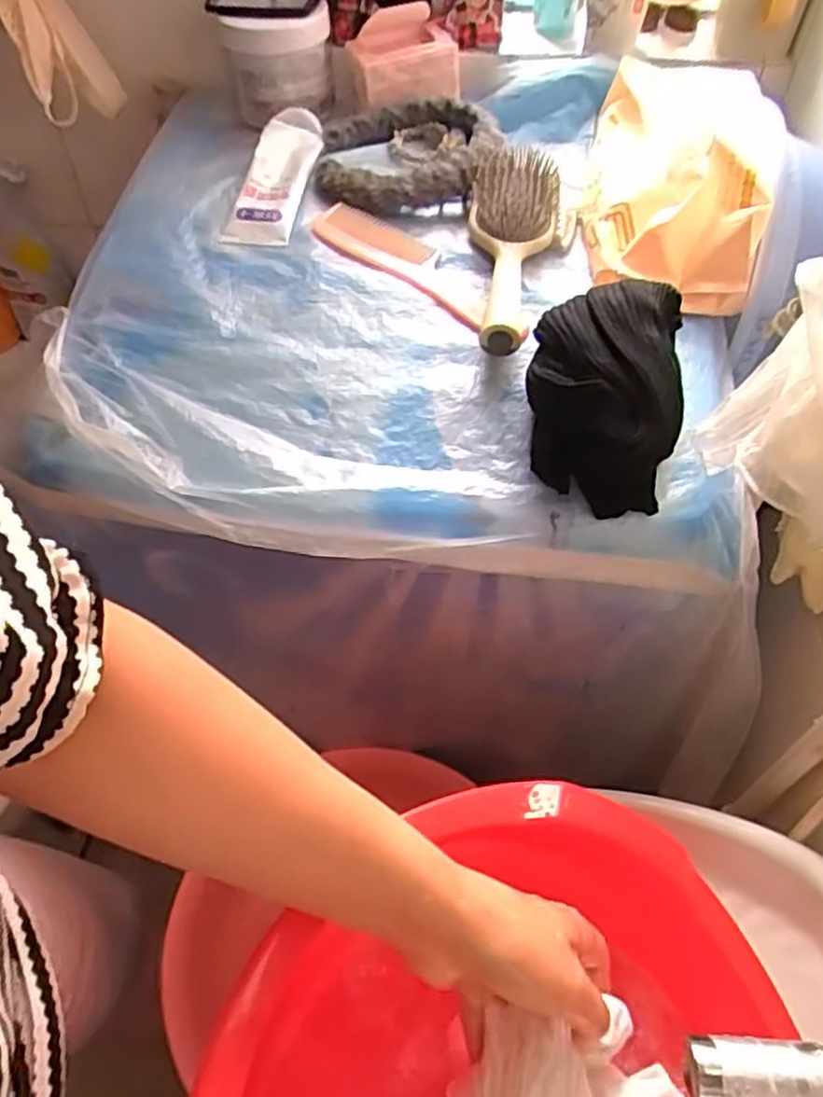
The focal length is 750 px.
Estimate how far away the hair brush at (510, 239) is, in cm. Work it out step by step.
Opposite edges: (518, 145), (504, 356)
Actual size across the view ≈ 16.3 cm
Size in pixels = sqrt((518 - 504)^2 + (356 - 145)^2) = 211 px
Depth = focal length * actual size / size in pixels = 750 * 16.3 / 211 = 57.9 cm
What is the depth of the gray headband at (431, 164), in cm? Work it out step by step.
Opposite edges: (314, 173), (504, 140)
Actual size across the view ≈ 16.8 cm
Size in pixels = sqrt((504 - 314)^2 + (173 - 140)^2) = 193 px
Depth = focal length * actual size / size in pixels = 750 * 16.8 / 193 = 65.3 cm
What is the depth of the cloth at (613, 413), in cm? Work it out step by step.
Opposite edges: (606, 283), (609, 519)
Actual size across the view ≈ 15.6 cm
Size in pixels = sqrt((609 - 606)^2 + (519 - 283)^2) = 236 px
Depth = focal length * actual size / size in pixels = 750 * 15.6 / 236 = 49.6 cm
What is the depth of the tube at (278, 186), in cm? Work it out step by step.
Opposite edges: (306, 109), (251, 245)
Actual size across the view ≈ 12.7 cm
Size in pixels = sqrt((306 - 251)^2 + (245 - 109)^2) = 147 px
Depth = focal length * actual size / size in pixels = 750 * 12.7 / 147 = 64.8 cm
